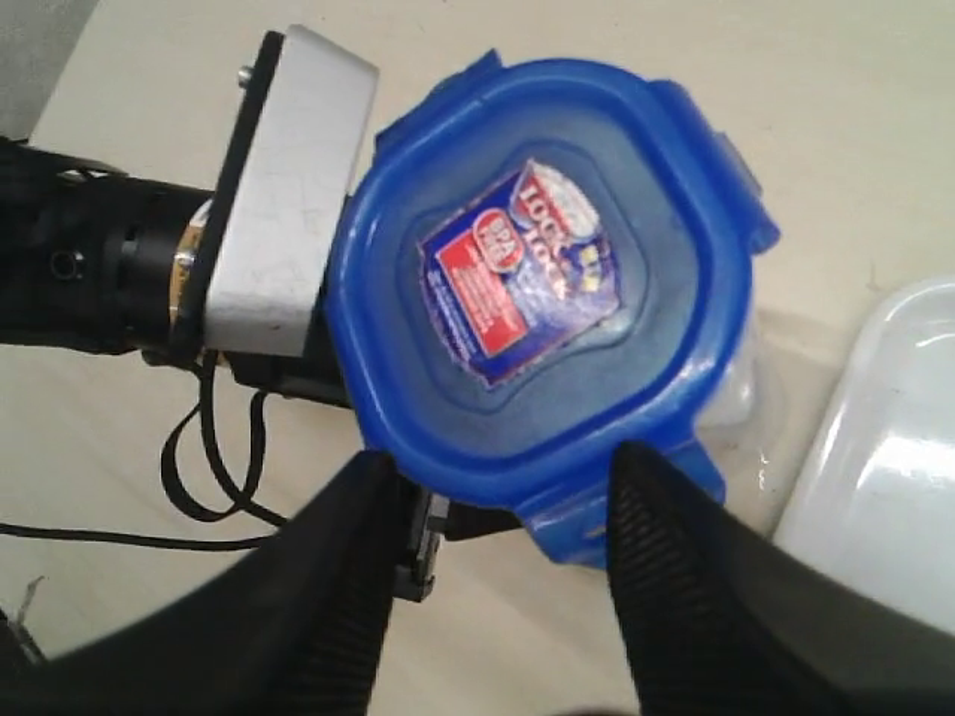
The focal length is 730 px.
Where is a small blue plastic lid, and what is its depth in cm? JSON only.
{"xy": [545, 284], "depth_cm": 13.0}
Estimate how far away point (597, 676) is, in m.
0.282
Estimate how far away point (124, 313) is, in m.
0.215
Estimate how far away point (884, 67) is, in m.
0.290
